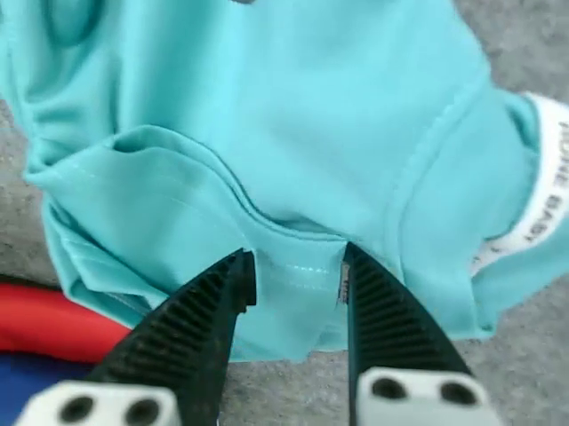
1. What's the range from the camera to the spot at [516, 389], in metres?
0.171
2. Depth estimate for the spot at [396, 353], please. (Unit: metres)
0.087
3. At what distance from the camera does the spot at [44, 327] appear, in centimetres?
18.2
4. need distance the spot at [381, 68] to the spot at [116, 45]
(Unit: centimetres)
8.1
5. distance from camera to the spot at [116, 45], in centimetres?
12.6
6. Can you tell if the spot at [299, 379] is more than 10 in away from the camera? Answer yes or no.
no
